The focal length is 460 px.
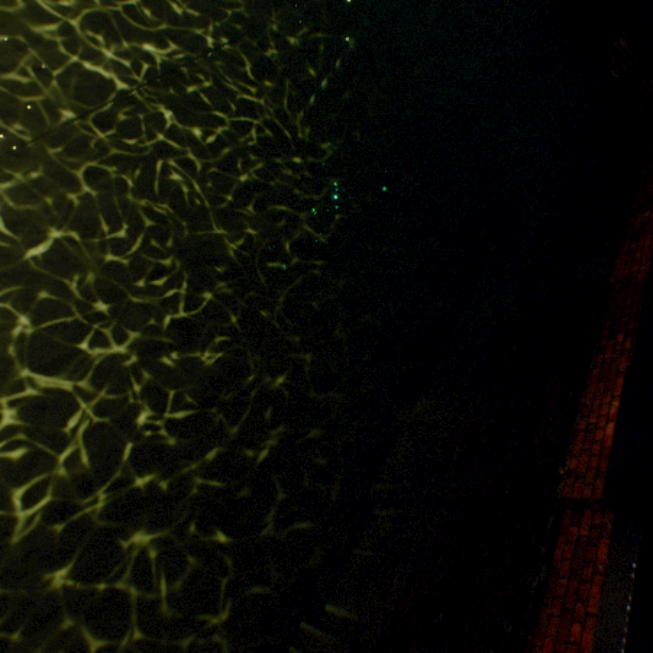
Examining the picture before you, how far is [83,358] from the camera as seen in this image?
6530 mm

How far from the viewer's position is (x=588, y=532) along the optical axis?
14.5 ft

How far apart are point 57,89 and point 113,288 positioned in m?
3.46

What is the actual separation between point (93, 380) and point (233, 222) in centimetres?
381

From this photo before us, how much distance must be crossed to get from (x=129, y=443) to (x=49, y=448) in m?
1.00

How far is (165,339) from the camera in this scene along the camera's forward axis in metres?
7.27

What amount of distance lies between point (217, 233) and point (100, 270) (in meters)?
2.13

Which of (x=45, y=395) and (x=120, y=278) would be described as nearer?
(x=45, y=395)

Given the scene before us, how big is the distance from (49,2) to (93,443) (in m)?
7.18

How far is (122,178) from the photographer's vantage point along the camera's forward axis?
749cm

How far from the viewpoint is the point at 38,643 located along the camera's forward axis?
517 cm

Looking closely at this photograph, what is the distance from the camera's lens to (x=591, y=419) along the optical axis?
16.7ft

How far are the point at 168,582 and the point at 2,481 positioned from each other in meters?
2.45

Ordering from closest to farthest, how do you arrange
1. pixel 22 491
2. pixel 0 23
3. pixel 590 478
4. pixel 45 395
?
pixel 590 478 → pixel 22 491 → pixel 45 395 → pixel 0 23

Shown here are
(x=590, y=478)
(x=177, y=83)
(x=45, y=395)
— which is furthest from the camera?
(x=177, y=83)

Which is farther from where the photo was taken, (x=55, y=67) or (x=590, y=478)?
(x=55, y=67)

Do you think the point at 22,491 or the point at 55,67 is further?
the point at 55,67

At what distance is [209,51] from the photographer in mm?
9235

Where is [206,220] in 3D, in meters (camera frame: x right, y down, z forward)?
(-2.22, -1.93, 8.18)

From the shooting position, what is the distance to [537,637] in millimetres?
4042

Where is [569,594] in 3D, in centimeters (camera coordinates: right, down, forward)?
(202, 224, 412)

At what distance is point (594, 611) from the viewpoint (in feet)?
12.8

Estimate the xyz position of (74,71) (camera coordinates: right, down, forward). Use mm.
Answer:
(-4286, -4315, 7408)
